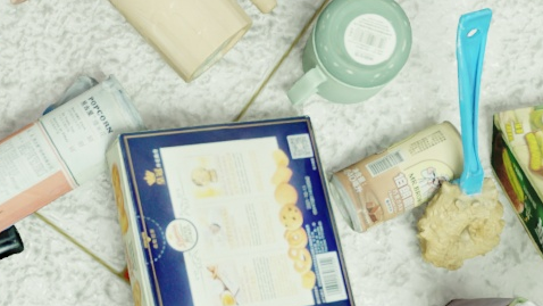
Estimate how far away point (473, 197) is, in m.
0.822
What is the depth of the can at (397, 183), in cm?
90.8
